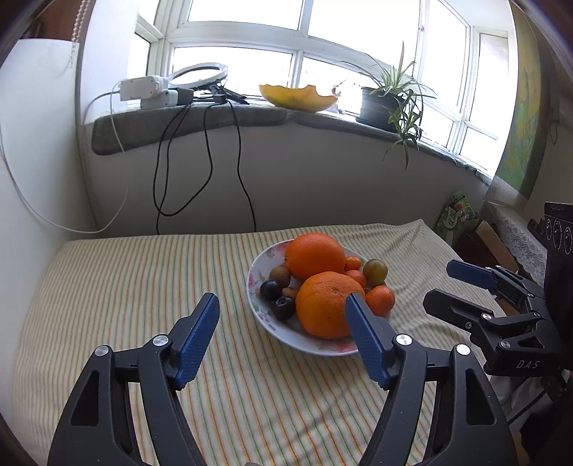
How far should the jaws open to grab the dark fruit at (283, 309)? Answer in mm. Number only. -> 24
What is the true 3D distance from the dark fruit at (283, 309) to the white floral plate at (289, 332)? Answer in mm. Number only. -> 24
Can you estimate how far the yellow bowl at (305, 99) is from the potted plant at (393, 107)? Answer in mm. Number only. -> 227
